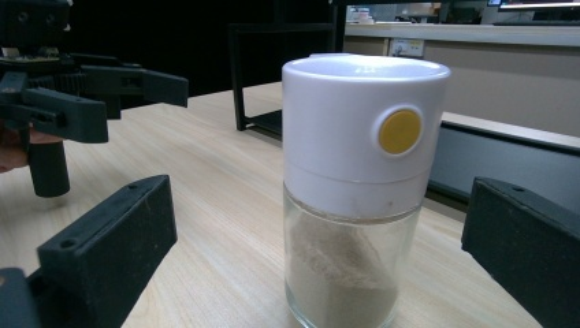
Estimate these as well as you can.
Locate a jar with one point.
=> (356, 198)
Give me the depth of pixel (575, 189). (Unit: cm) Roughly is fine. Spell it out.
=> Twenty-eight centimetres.
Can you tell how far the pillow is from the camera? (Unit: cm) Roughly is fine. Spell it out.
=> No pillow in this image.
